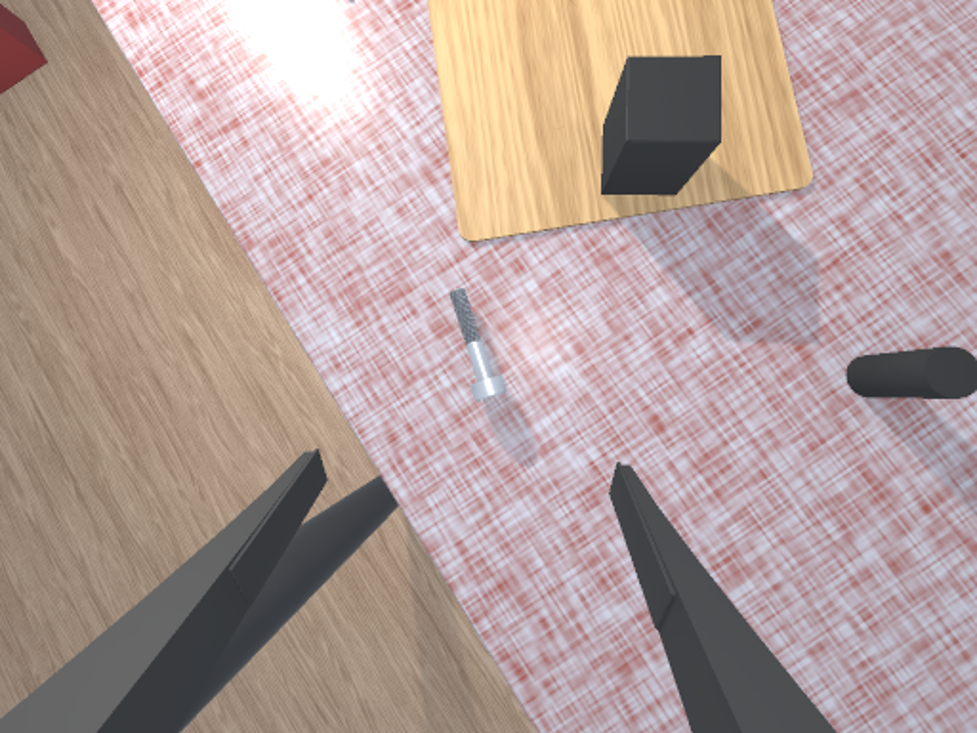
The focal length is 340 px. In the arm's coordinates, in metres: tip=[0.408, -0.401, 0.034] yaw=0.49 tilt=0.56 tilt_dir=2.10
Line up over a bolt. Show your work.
Bolt: pixel (476, 350)
Where the gripper would land: (487, 431)
Offset right in the picture ≈ -0.008 m
Offset up in the picture ≈ 0.055 m
Picture right, in the arm's axes = (cos(yaw), sin(yaw)) = (cos(0.49), sin(0.49)) = (0.882, 0.471)
Picture up, in the arm's axes = (-sin(yaw), cos(yaw)) = (-0.471, 0.882)
Move = offset right × picture right + offset up × picture up = -0.008 × (0.882, 0.471) + 0.055 × (-0.471, 0.882) = (-0.033, 0.045) m
Target = tip + move = (0.408, -0.401) + (-0.033, 0.045) = (0.375, -0.356) m
Distance to move = √((-0.033)² + 0.045²) = 0.056 m
Lined up already (within 0.02 m)? 0.056 ≥ 0.02, so no
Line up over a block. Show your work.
Block: pixel (661, 123)
Where the gripper would land: (487, 431)
Offset right in the picture ≈ 0.097 m
Offset up in the picture ≈ 0.183 m
Picture right, in the arm's axes = (cos(yaw), sin(yaw)) = (cos(0.49), sin(0.49)) = (0.882, 0.471)
Picture up, in the arm's axes = (-sin(yaw), cos(yaw)) = (-0.471, 0.882)
Move = offset right × picture right + offset up × picture up = 0.097 × (0.882, 0.471) + 0.183 × (-0.471, 0.882) = (-0.001, 0.207) m
Target = tip + move = (0.408, -0.401) + (-0.001, 0.207) = (0.407, -0.194) m
Distance to move = √((-0.001)² + 0.207²) = 0.207 m
Lined up already (within 0.02 m)? 0.207 ≥ 0.02, so no
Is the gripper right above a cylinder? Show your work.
Cylinder: pixel (914, 375)
Where the gripper would land: (487, 431)
Offset right in the picture ≈ 0.241 m
Offset up in the picture ≈ 0.045 m
Picture right, in the arm's axes = (cos(yaw), sin(yaw)) = (cos(0.49), sin(0.49)) = (0.882, 0.471)
Picture up, in the arm's axes = (-sin(yaw), cos(yaw)) = (-0.471, 0.882)
Move = offset right × picture right + offset up × picture up = 0.241 × (0.882, 0.471) + 0.045 × (-0.471, 0.882) = (0.191, 0.153) m
Target = tip + move = (0.408, -0.401) + (0.191, 0.153) = (0.599, -0.248) m
Distance to move = √(0.191² + 0.153²) = 0.245 m
Lined up (within 0.02 m)? 0.245 ≥ 0.02, so no
